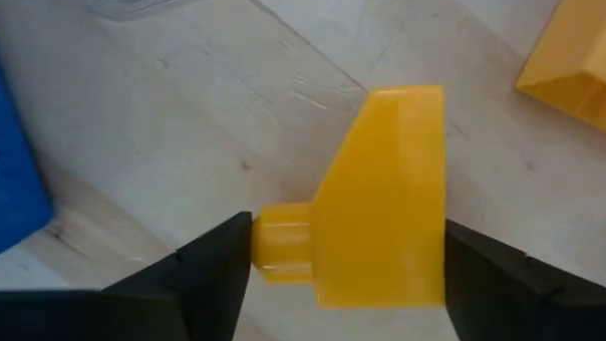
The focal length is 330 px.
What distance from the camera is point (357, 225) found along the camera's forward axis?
91 mm

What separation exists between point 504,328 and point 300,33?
0.344ft

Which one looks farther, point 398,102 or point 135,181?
point 135,181

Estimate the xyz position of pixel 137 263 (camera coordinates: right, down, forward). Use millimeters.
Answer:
(-65, 37, 129)

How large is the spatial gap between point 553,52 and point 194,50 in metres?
0.119

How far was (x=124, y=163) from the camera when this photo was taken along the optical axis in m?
0.125

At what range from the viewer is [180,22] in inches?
4.64

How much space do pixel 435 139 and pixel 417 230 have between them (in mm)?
25

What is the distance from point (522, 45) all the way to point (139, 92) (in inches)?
5.44

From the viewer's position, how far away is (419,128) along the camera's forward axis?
8.9 cm

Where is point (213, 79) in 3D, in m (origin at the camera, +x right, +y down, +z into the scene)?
(-0.033, -0.033, 0.119)

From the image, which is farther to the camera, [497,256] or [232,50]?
[232,50]

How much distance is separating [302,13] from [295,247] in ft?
0.263

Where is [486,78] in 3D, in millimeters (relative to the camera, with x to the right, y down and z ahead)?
(65, -33, 114)

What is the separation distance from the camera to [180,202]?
0.411 feet

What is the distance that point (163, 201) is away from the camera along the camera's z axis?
126 millimetres

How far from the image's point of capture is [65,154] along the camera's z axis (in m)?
0.126

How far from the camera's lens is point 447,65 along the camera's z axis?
0.114 metres

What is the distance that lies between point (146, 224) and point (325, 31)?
0.323ft

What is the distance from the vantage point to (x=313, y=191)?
12.1 centimetres
